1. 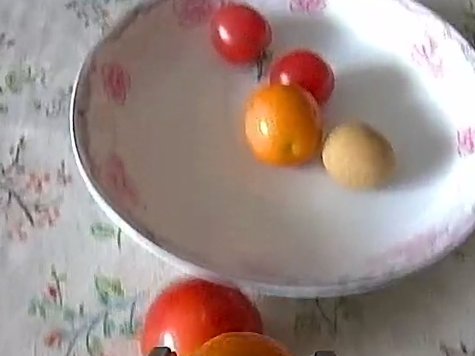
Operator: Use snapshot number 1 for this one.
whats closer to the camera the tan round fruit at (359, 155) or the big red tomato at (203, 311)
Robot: big red tomato
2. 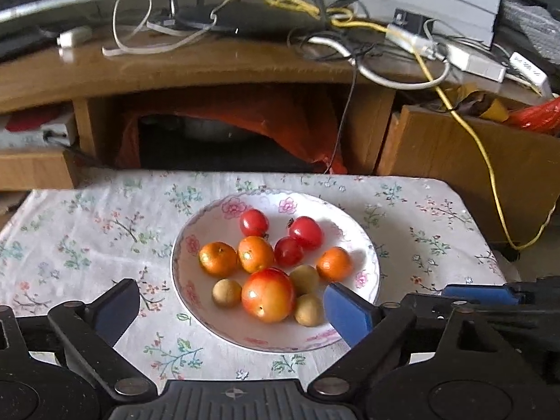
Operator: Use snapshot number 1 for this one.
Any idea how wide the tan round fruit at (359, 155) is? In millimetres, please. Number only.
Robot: 31
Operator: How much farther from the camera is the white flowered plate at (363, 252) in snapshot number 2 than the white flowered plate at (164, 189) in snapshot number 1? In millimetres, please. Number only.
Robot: 41
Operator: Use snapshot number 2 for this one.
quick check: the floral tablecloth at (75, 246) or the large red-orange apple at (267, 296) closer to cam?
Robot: large red-orange apple
